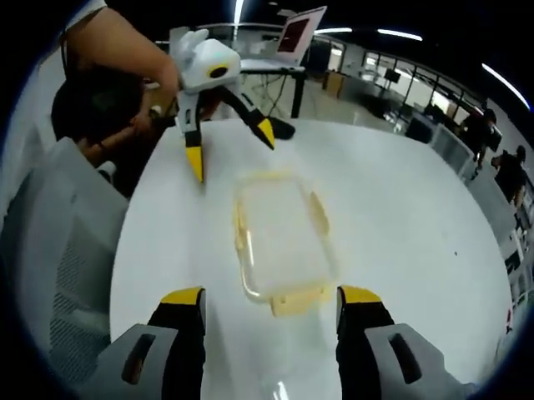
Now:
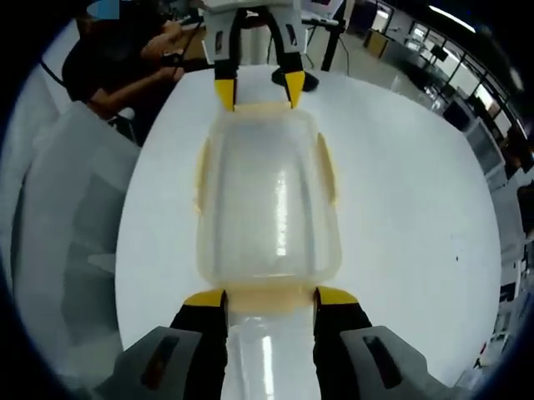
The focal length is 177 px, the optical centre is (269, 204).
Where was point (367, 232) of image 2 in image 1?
[368, 256]
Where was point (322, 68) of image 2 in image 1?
[292, 116]
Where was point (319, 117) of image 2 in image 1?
[301, 162]
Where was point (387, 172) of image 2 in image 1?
[372, 199]
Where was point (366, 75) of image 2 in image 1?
[329, 117]
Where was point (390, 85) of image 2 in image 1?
[353, 121]
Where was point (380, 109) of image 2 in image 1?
[352, 144]
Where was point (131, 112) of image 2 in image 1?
[112, 166]
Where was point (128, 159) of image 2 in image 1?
[117, 211]
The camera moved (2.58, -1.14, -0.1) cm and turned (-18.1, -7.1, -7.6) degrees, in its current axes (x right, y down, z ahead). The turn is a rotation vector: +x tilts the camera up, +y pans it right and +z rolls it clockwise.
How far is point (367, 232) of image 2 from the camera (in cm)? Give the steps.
Same point in image 1: (368, 256)
Lens distortion: too large to triangulate
Depth ≈ 20.0 cm
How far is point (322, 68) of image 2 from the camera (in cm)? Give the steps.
Same point in image 1: (292, 116)
Lens distortion: too large to triangulate
Depth ≈ 53.2 cm
